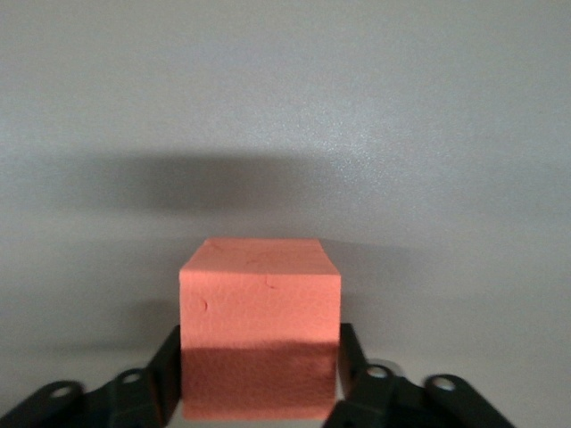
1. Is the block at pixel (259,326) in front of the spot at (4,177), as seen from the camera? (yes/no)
yes
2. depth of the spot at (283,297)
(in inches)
4.9 in
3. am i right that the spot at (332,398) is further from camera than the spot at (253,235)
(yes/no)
no
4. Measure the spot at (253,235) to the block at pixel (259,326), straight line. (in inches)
2.7 in
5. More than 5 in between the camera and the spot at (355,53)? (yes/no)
yes
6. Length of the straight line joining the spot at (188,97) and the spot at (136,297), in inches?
4.3 in
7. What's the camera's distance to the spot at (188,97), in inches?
6.9 in
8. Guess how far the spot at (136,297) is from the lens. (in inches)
7.4 in
